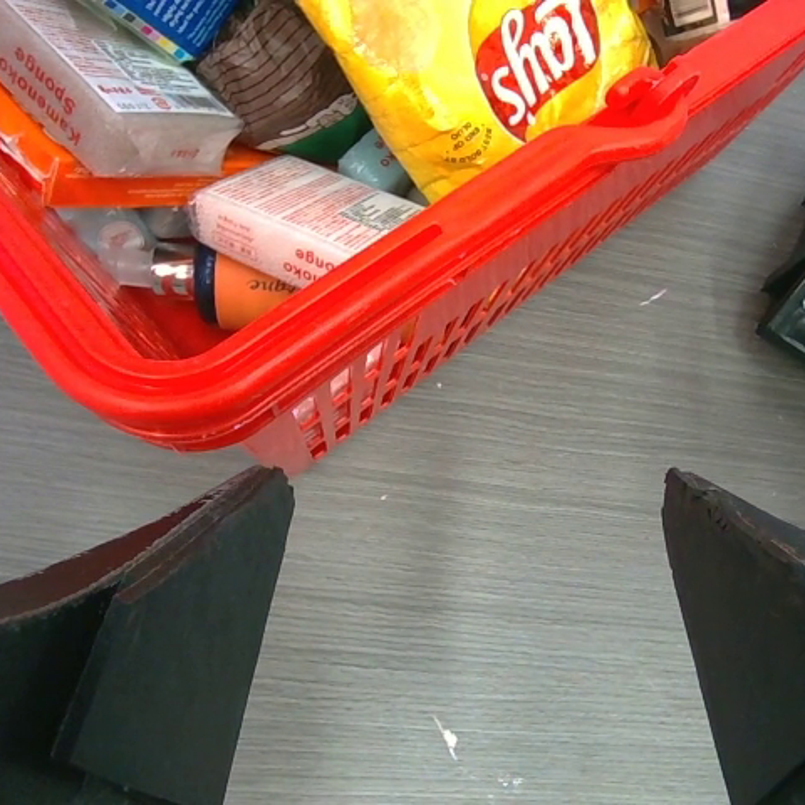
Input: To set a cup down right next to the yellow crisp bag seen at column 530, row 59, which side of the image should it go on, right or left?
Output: right
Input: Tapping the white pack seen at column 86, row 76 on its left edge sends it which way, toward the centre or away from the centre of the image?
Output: toward the centre
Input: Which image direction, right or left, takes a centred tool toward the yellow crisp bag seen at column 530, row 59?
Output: right
